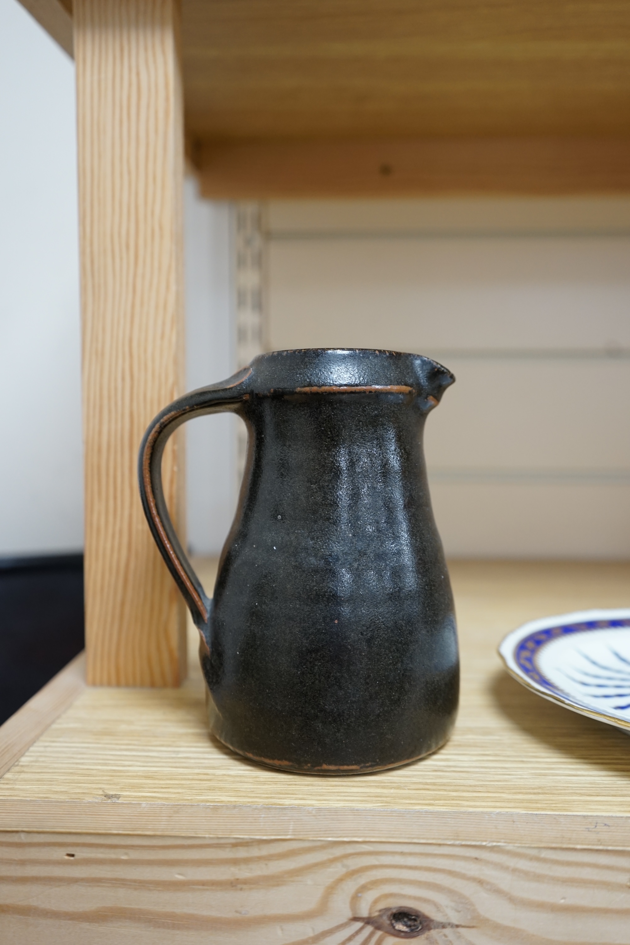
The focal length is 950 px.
Measure longest side of the jug foot rim at (329, 768).
[a] 14.0 cm
[b] 8.6 cm
[c] 22.8 cm

[b]

If you measured the black glazed jug at (324, 564) with a tape, what would you get along its longest side?
[a] 16.0 cm
[b] 31.3 cm

[a]

How wide must the gripper open to fit around the black glazed jug at (324, 564)?
[a] 18.4 cm
[b] 33.1 cm
[c] 10.2 cm

[c]

Measure the jug handle for me, longest side.
[a] 5.0 cm
[b] 17.7 cm
[c] 9.4 cm

[c]

What is the longest measurement of the jug rim at (346, 372)?
[a] 7.9 cm
[b] 15.0 cm

[a]

